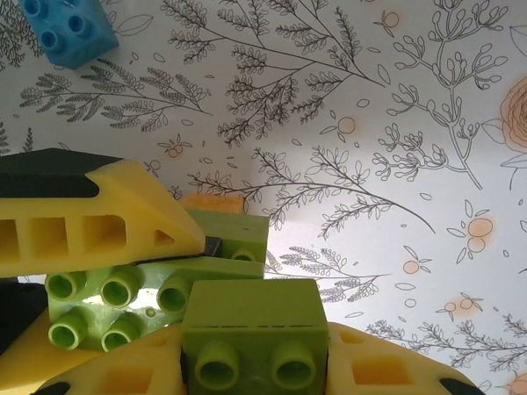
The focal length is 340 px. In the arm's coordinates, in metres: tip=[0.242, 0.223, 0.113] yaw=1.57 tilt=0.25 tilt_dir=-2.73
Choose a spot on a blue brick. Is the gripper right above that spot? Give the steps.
Blue brick: at (60, 28)
Going straight down, the gripper lands at: (252, 340)
Error right in the image: about -0.101 m
Error up in the image: about 0.108 m
Image right, in the arm's axes = (cos(yaw), sin(yaw)) = (cos(1.57), sin(1.57)) = (0.001, 1.000)
Image up, in the arm's axes = (-sin(yaw), cos(yaw)) = (-1.000, 0.001)
Move = error right * image right + error up * image up = -0.101 * (0.001, 1.000) + 0.108 * (-1.000, 0.001) = (-0.108, -0.101) m
Goal = tip + move = (0.242, 0.223) + (-0.108, -0.101) = (0.134, 0.122) m
Distance to move = sqrt((-0.108)^2 + (-0.101)^2) = 0.148 m
Lined up (within 0.02 m)? 0.148 >= 0.02, so no
